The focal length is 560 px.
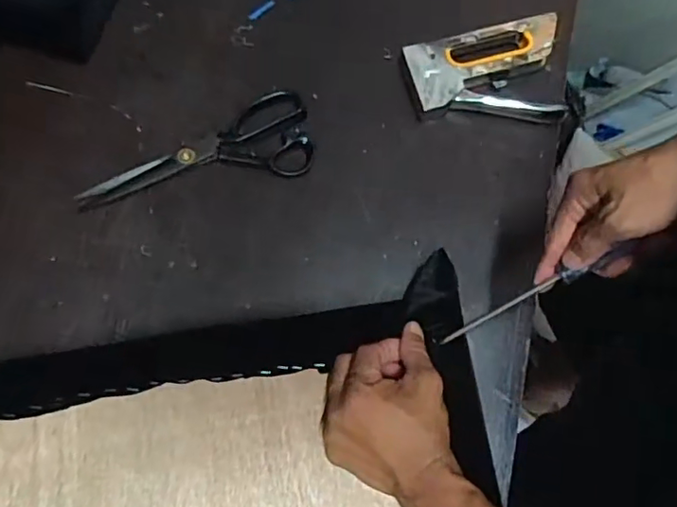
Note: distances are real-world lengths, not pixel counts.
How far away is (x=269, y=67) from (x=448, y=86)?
0.674ft

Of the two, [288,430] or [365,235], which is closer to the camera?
[288,430]

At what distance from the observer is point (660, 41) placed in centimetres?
117.6

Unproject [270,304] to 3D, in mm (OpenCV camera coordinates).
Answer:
(-66, 49, 547)

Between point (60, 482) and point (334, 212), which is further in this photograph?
point (334, 212)

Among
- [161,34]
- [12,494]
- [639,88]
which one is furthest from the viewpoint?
[639,88]

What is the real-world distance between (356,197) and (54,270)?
0.310m

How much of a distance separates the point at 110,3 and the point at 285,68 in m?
0.205

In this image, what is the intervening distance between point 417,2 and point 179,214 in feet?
1.202

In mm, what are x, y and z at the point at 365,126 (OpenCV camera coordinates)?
(29, -136, 601)

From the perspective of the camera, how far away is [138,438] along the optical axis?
46.1 centimetres

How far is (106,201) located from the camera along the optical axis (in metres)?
0.571

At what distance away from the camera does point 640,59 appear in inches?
48.00

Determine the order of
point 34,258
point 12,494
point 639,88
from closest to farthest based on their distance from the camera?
1. point 12,494
2. point 34,258
3. point 639,88

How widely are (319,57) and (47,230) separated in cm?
35.0

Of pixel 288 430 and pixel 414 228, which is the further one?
pixel 414 228

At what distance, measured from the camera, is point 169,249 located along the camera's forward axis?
0.562 meters

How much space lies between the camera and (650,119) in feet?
4.201

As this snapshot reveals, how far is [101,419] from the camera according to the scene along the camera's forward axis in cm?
46.2

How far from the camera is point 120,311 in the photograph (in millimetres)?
542

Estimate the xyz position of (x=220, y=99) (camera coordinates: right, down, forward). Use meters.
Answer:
(-0.132, -0.171, 0.625)

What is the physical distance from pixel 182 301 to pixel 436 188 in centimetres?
28.2

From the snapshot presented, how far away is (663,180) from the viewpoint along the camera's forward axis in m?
0.365
